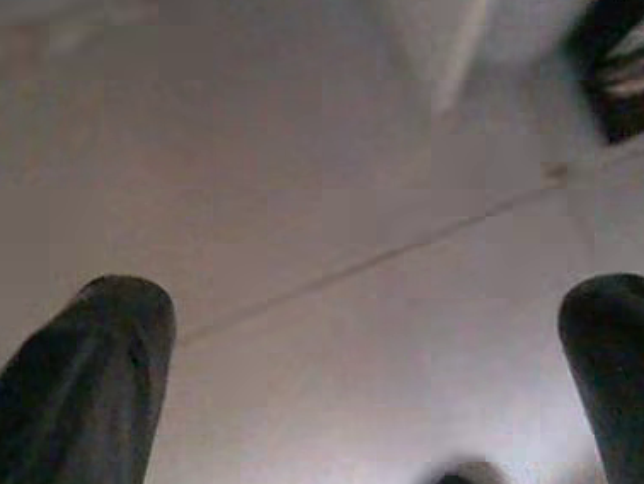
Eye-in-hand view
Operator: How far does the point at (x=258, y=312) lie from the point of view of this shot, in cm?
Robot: Roughly 65.1 cm
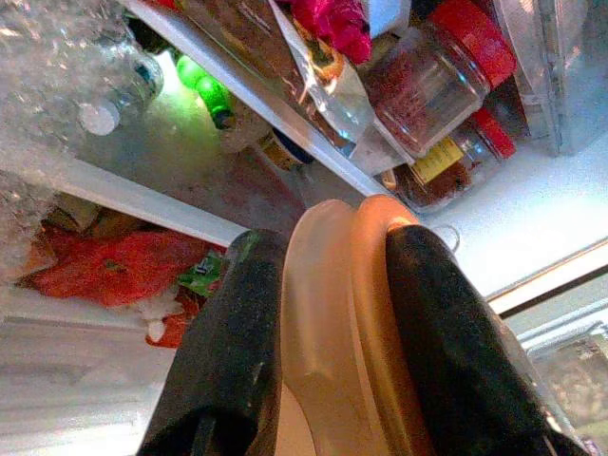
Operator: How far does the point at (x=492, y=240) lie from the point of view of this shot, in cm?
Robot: Roughly 50.8 cm
